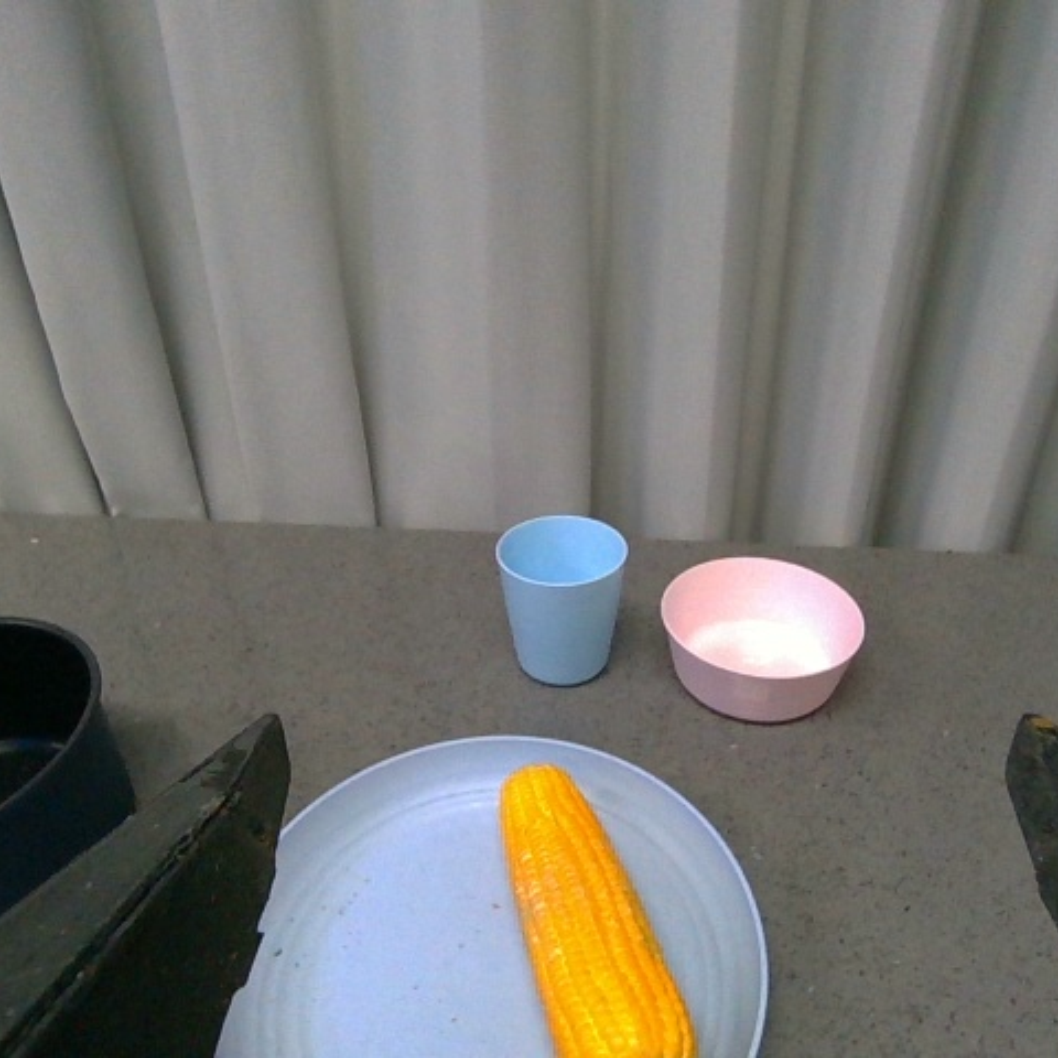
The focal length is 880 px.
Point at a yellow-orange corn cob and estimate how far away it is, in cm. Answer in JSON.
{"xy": [613, 1003], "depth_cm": 30.9}
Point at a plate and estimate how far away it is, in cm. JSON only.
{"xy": [393, 953], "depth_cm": 38.0}
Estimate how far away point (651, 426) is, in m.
0.666
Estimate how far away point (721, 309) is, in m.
0.605
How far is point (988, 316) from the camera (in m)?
0.603
